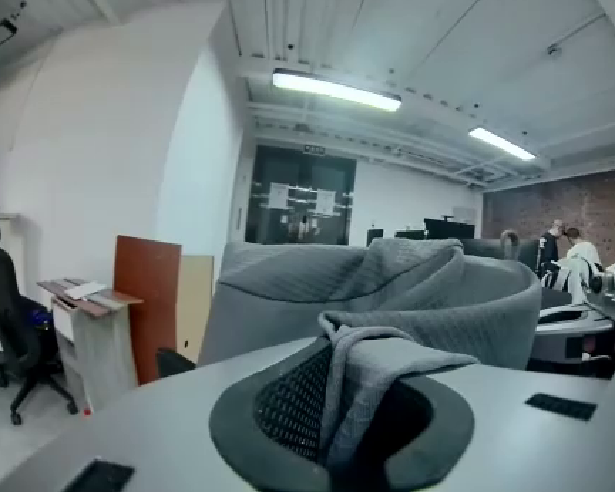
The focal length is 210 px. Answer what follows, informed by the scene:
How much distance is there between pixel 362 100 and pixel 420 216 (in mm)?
2987

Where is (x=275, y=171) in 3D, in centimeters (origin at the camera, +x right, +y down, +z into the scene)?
(-61.1, -137.6, 385.3)

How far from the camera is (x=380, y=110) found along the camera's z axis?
8.047ft

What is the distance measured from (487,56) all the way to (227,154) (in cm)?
277.1

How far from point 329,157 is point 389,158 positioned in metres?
1.134

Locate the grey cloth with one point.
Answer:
(376, 289)

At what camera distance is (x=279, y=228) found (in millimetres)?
3915

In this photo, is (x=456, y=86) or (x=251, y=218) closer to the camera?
(x=456, y=86)

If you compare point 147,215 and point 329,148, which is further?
point 329,148

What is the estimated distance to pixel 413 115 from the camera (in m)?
2.395

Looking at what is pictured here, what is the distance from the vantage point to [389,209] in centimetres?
393.3

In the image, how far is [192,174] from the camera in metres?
1.501

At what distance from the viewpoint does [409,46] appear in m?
1.318

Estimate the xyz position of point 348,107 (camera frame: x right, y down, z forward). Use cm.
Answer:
(51.2, -186.6, 252.0)

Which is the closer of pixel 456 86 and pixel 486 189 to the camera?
pixel 456 86

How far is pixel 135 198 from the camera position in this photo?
3.670ft

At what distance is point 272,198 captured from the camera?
12.730 feet

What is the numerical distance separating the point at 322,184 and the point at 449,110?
245.5 centimetres
